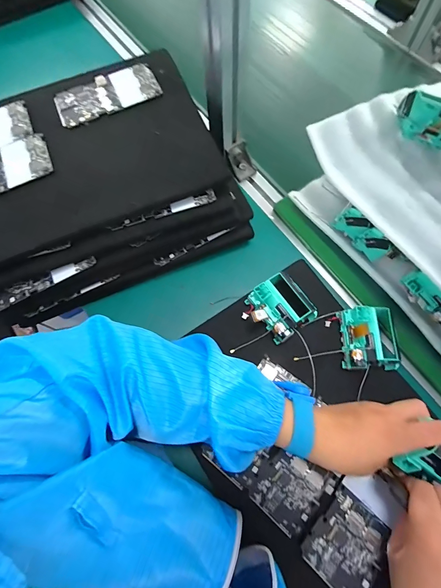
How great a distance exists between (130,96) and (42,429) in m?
0.392

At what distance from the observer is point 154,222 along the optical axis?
0.360 m

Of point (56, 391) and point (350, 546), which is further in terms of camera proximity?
point (350, 546)

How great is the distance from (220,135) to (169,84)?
92 millimetres

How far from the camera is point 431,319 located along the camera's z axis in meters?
0.364

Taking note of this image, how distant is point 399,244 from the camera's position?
1.132 feet

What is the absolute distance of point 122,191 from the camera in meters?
0.353

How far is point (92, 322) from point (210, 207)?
188 millimetres

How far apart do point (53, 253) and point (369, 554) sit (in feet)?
1.477

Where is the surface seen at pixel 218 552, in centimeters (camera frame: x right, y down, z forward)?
(-0.2, 20.5, 24.1)

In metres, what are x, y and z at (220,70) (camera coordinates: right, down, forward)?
(0.000, -0.260, 0.353)

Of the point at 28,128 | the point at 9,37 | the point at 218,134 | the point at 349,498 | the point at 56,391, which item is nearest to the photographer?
the point at 56,391

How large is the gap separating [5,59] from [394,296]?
903 mm

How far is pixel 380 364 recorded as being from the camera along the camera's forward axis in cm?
35.8

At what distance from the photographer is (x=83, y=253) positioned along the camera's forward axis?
356mm

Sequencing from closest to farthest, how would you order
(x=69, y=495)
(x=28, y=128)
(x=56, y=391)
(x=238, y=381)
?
1. (x=69, y=495)
2. (x=56, y=391)
3. (x=238, y=381)
4. (x=28, y=128)

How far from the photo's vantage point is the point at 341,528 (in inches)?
11.86

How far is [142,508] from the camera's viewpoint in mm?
235

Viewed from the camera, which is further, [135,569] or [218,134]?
[218,134]

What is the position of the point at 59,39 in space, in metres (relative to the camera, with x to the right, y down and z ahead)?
(-0.356, -0.561, 0.671)

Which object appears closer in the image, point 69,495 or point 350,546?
point 69,495

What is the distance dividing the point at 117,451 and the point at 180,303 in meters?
0.256

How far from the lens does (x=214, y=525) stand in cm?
25.7
